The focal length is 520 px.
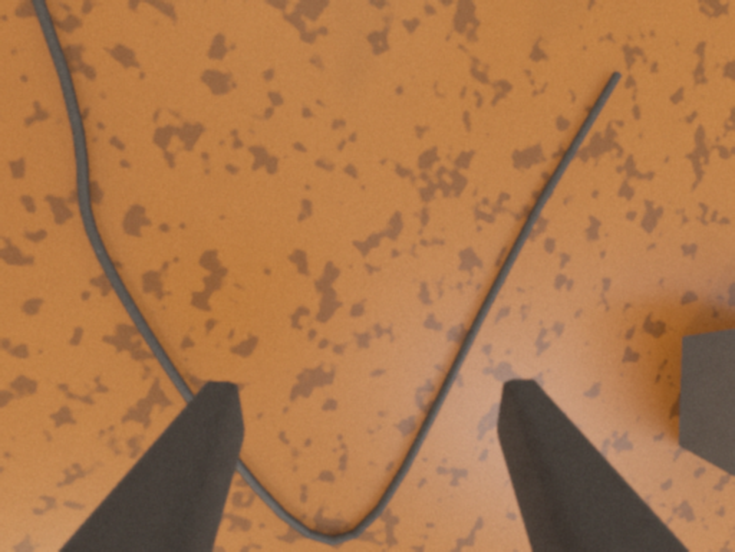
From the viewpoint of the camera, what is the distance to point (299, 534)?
0.650ft

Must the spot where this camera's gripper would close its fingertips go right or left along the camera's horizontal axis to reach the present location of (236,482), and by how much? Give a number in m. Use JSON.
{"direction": "left", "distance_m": 0.048}

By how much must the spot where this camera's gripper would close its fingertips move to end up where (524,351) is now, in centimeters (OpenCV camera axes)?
(6.3, 0.4, 10.7)

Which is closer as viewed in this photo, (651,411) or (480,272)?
(480,272)

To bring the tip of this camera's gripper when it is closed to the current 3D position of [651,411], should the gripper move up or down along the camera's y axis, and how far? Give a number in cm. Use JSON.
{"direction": "down", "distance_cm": 3.4}

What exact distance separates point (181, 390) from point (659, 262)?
196mm

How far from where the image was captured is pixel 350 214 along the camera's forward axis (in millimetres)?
186

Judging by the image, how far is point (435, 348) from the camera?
0.659 feet

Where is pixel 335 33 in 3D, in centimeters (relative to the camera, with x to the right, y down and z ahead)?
(-1.1, -8.1, 17.6)

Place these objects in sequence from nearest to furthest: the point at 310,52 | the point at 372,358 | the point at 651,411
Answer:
the point at 310,52
the point at 372,358
the point at 651,411

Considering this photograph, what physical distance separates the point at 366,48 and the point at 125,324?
0.404 ft

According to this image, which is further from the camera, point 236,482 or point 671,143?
point 671,143

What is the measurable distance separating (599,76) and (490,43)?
47mm

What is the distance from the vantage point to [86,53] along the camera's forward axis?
0.521 ft

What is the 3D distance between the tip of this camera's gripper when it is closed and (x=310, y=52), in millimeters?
125

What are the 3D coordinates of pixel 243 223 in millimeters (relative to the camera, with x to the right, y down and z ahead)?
(-42, -18, 177)

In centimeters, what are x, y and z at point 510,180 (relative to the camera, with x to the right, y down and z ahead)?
(5.4, -3.6, 19.9)

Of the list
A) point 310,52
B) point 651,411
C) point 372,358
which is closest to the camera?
point 310,52

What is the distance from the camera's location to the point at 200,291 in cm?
17.7

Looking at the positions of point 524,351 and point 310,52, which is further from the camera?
point 524,351

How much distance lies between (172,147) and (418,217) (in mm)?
87

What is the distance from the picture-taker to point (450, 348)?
0.20 metres

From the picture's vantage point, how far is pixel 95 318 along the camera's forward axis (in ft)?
0.56

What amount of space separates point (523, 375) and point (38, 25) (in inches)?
8.10

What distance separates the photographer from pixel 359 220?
0.19 meters

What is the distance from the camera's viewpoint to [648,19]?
20.3 cm

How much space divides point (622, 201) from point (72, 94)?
201 mm
